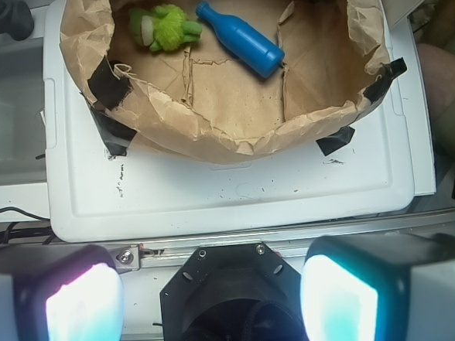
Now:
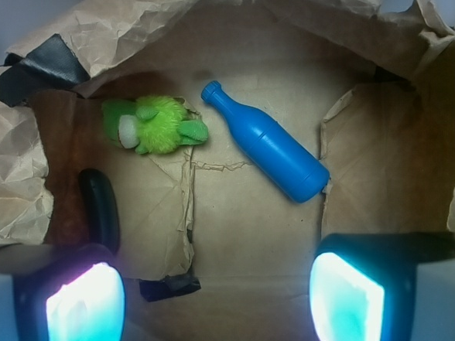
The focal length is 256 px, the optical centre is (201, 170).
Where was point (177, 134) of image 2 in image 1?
[181, 30]
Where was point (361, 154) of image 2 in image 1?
[306, 50]
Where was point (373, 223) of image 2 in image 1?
[320, 96]
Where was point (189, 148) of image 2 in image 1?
[188, 48]
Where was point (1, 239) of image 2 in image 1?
[84, 38]
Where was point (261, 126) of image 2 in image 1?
[237, 25]
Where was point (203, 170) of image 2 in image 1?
[198, 64]
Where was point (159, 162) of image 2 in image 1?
[166, 60]
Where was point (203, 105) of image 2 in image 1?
[197, 20]
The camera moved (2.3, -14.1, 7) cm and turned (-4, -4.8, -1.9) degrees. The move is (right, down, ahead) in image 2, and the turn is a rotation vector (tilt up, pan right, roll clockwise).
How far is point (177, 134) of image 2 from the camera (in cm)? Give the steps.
Match in image 1: (181, 30)
Lens distortion: small
Corrected for the turn = (181, 30) rotated by (4, 4.8, 1.9) degrees = (207, 6)
Parallax in y = 6 - 134 = -128 px
Pixels from centre = 6 - 170 = -164 px
Depth = (focal length * move down - pixels from centre * move ahead) / parallax = (256 * (-14.1) - (-164) * 7) / (-128) = (-3609.6 - (-1148)) / (-128) = -2461.6 / (-128) = 19.2 cm
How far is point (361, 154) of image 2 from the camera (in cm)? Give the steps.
Match in image 1: (306, 50)
Lens distortion: too large to triangulate
Depth ~ 19.6 cm
